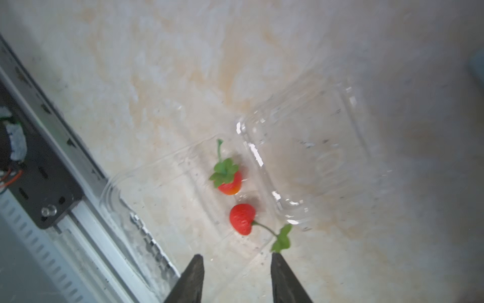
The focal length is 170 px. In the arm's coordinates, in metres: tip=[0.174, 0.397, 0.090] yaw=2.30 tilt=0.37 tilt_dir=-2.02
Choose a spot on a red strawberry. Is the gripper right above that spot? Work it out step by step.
Red strawberry: at (242, 212)
Going straight down, the gripper lands at: (250, 205)
Offset right in the picture: about -0.006 m
Offset up in the picture: about -0.005 m
Picture right, in the arm's axes = (cos(yaw), sin(yaw)) = (cos(2.30), sin(2.30)) = (-0.666, 0.746)
Picture up, in the arm's axes = (-sin(yaw), cos(yaw)) = (-0.746, -0.666)
Move = offset right * picture right + offset up * picture up = -0.006 * (-0.666, 0.746) + (-0.005) * (-0.746, -0.666) = (0.008, -0.001) m
New position = tip + move = (0.174, 0.397) + (0.008, -0.001) = (0.182, 0.396) m
Distance to move = sqrt(0.008^2 + (-0.001)^2) = 0.008 m
Lined up (within 0.02 m)? 0.008 < 0.02, so yes
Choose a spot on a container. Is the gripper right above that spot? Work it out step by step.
Container: at (298, 152)
Going straight down, the gripper lands at: (250, 205)
Offset right in the picture: about 0.043 m
Offset up in the picture: about 0.048 m
Picture right, in the arm's axes = (cos(yaw), sin(yaw)) = (cos(2.30), sin(2.30)) = (-0.666, 0.746)
Picture up, in the arm's axes = (-sin(yaw), cos(yaw)) = (-0.746, -0.666)
Move = offset right * picture right + offset up * picture up = 0.043 * (-0.666, 0.746) + 0.048 * (-0.746, -0.666) = (-0.064, 0.000) m
New position = tip + move = (0.174, 0.397) + (-0.064, 0.000) = (0.110, 0.397) m
Distance to move = sqrt((-0.064)^2 + 0.000^2) = 0.064 m
Lined up (within 0.02 m)? 0.064 >= 0.02, so no
